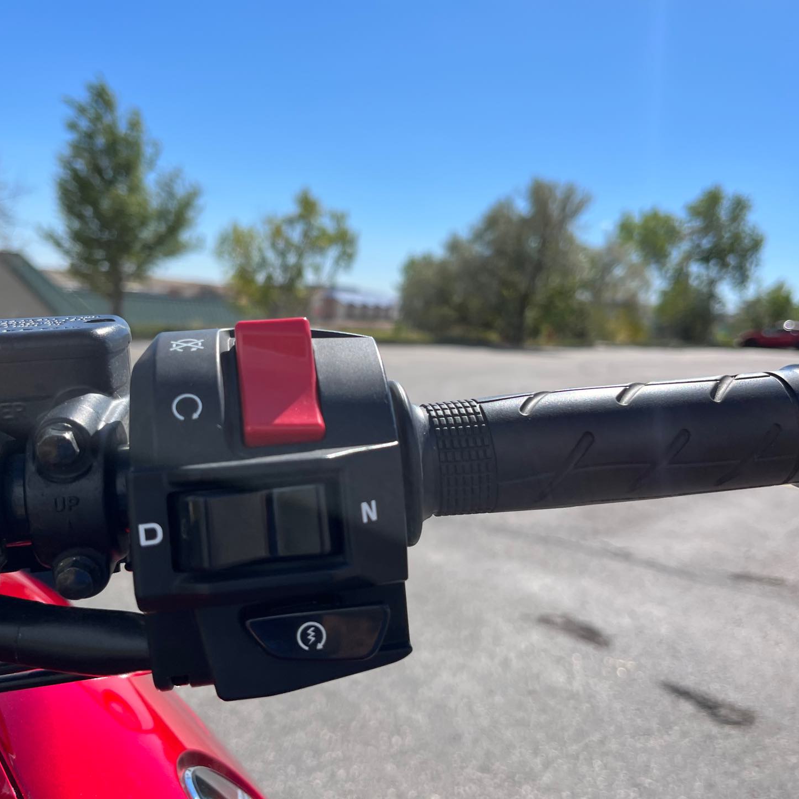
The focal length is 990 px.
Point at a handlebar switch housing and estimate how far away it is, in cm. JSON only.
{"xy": [265, 508], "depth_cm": 23.8}
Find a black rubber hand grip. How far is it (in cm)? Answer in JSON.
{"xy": [633, 442], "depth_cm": 28.2}
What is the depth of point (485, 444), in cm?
28.4
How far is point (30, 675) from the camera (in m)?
0.297
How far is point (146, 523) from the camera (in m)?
0.239
